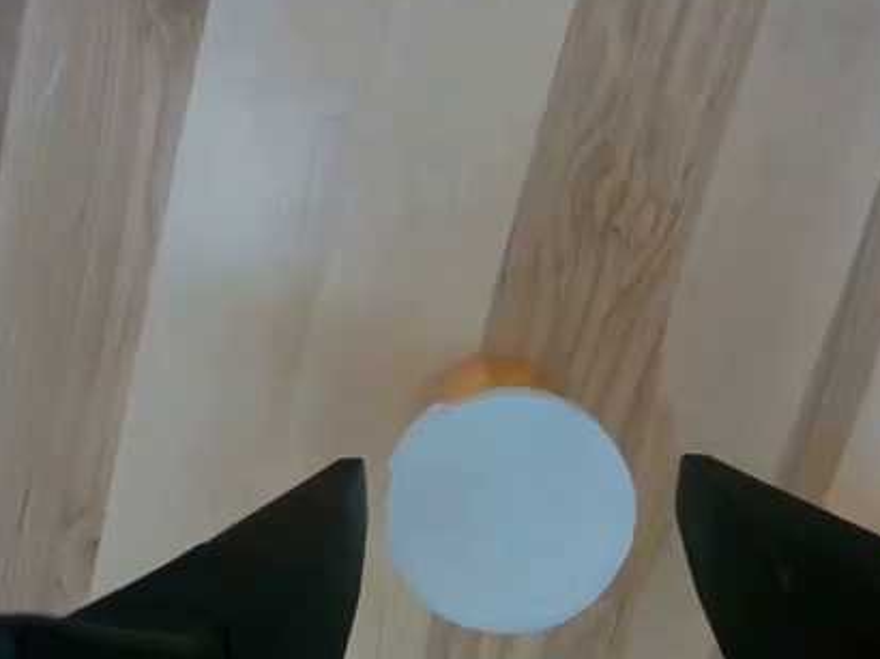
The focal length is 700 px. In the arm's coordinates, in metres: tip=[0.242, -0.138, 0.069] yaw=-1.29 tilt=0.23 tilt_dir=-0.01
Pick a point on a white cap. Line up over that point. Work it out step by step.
White cap: at (511, 509)
Spot straight below the gripper: (517, 464)
Error right in the picture ≈ 0.000 m
Error up in the picture ≈ -0.008 m
Picture right, in the arm's axes = (cos(yaw), sin(yaw)) = (cos(-1.29), sin(-1.29)) = (0.277, -0.961)
Picture up, in the arm's axes = (-sin(yaw), cos(yaw)) = (0.961, 0.277)
Move = error right × picture right + error up × picture up = 0.000 × (0.277, -0.961) + (-0.008) × (0.961, 0.277) = (-0.008, -0.002) m
Target = tip + move = (0.242, -0.138) + (-0.008, -0.002) = (0.234, -0.140) m
Distance to move = √((-0.008)² + (-0.002)²) = 0.008 m
Lined up before moving (within 0.02 m)? 0.008 < 0.02, so yes
